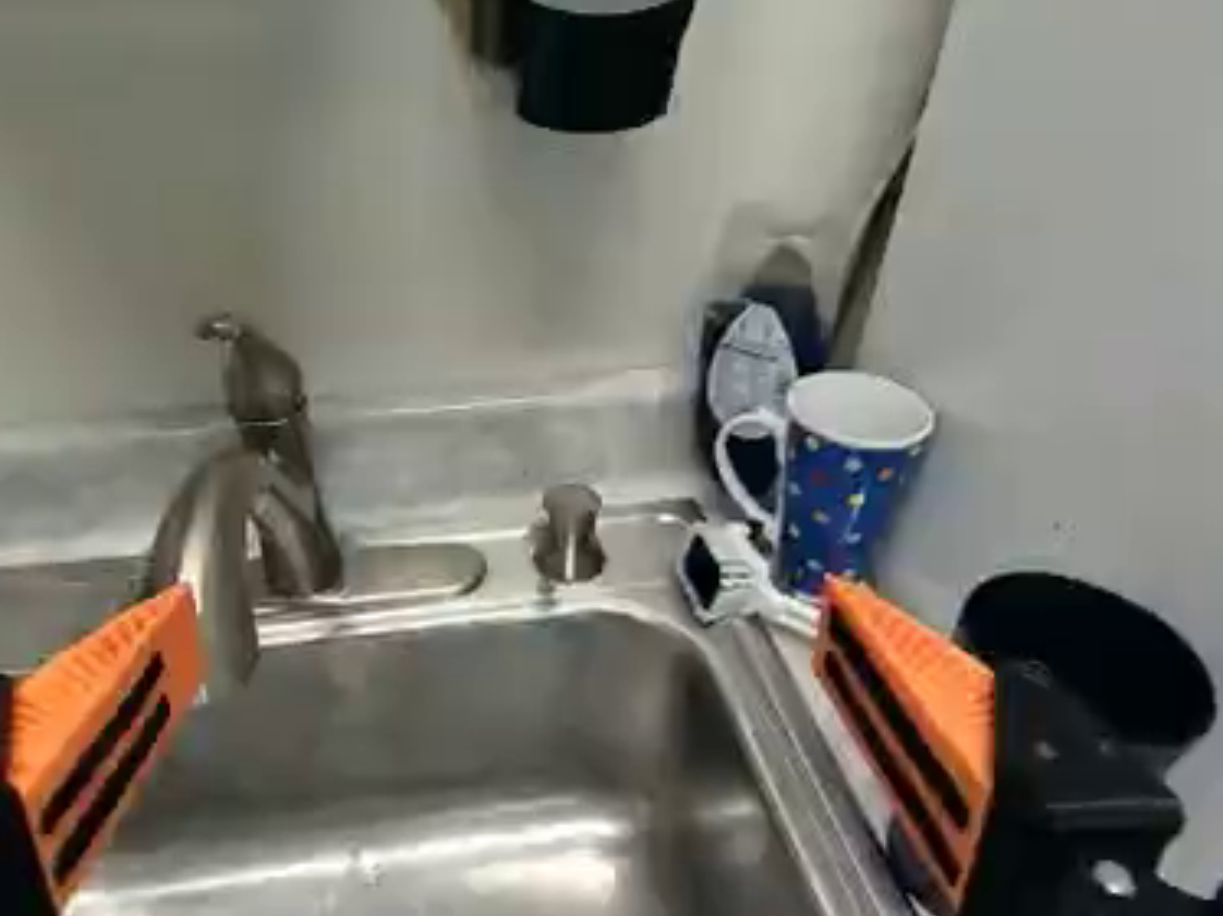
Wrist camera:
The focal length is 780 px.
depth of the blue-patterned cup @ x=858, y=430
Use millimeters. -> 499 millimeters
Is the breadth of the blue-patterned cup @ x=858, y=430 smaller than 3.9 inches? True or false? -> false
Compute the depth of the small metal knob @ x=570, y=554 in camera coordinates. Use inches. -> 22.5 inches
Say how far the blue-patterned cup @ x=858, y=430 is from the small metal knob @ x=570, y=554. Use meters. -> 0.213 meters
